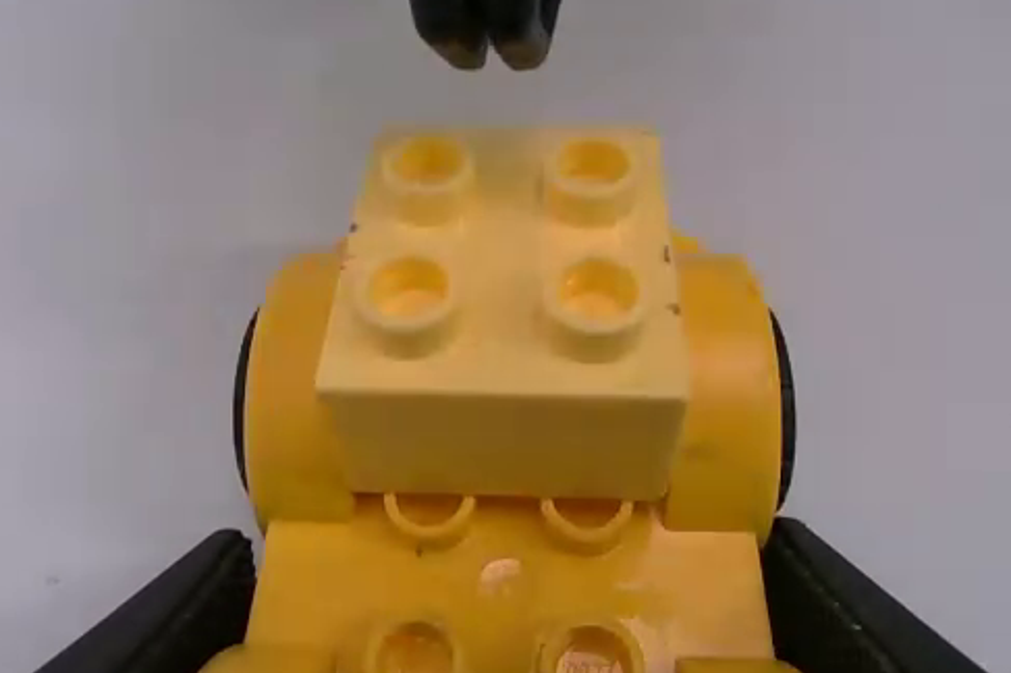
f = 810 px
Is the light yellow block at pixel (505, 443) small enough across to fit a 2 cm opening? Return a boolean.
false
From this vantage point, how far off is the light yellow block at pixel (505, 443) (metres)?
Around 0.074 m.
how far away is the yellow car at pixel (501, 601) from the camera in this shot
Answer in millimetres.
The camera is 77 mm from the yellow car at pixel (501, 601).
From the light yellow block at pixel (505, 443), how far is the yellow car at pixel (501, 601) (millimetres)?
Roughly 16 mm.
